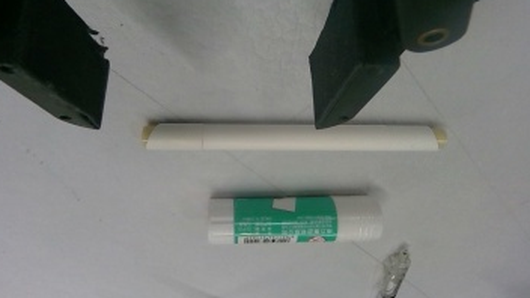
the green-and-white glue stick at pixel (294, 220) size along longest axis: 10 cm
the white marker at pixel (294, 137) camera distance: 16 cm
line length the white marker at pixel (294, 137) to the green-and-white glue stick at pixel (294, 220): 5 cm
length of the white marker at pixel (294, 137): 15 cm
